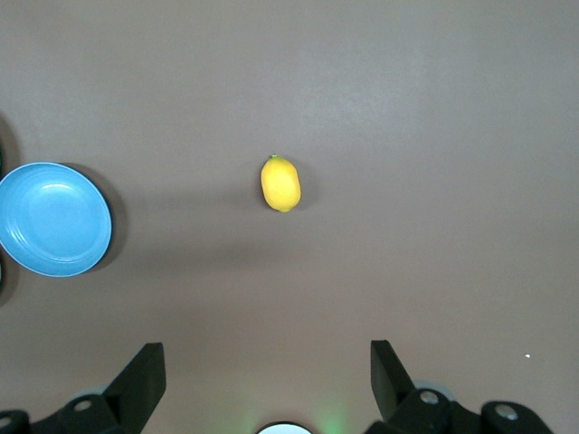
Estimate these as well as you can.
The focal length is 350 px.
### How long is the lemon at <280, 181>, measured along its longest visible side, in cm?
9.4 centimetres

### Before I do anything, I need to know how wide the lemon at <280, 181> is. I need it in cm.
5.6 centimetres

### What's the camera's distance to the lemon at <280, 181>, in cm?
53.2 centimetres

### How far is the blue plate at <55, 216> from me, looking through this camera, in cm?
59.4 centimetres

